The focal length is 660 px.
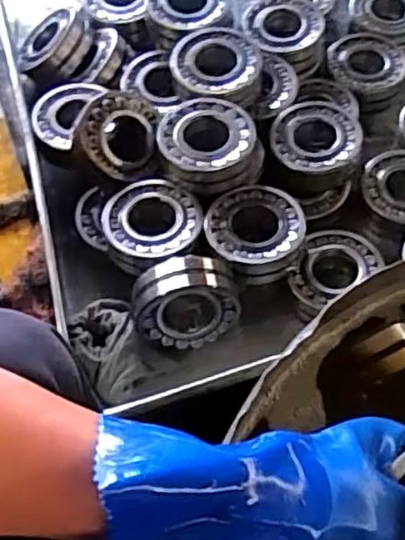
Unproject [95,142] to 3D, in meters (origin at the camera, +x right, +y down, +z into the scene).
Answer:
(-0.116, -0.139, 0.723)

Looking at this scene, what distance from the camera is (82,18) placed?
844 millimetres

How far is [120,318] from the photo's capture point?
680 millimetres

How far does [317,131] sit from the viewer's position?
2.482ft

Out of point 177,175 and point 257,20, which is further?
point 257,20

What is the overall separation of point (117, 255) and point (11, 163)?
343 mm

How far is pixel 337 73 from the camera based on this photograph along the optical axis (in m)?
0.827

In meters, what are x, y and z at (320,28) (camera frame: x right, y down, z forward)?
(0.146, -0.299, 0.804)

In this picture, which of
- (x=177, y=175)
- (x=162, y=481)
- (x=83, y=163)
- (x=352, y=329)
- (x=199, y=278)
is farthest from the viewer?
(x=83, y=163)

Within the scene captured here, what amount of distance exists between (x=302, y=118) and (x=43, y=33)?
35.2 cm

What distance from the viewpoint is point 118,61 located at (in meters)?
0.810

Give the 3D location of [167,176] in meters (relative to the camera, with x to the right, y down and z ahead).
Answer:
(-0.039, -0.103, 0.732)

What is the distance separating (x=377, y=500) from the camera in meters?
0.330

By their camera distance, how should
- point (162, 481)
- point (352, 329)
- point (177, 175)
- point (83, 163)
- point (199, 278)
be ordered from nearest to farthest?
point (162, 481) → point (352, 329) → point (199, 278) → point (177, 175) → point (83, 163)

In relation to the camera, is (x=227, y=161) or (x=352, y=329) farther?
(x=227, y=161)

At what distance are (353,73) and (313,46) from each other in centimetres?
6.4

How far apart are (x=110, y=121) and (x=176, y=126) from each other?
76 mm

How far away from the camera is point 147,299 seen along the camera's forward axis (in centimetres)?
65.9

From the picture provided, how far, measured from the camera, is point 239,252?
0.686 metres

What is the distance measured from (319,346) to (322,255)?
8.46 inches

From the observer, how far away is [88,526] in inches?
12.73

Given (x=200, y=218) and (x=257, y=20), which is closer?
(x=200, y=218)

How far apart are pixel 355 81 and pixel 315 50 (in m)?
0.063
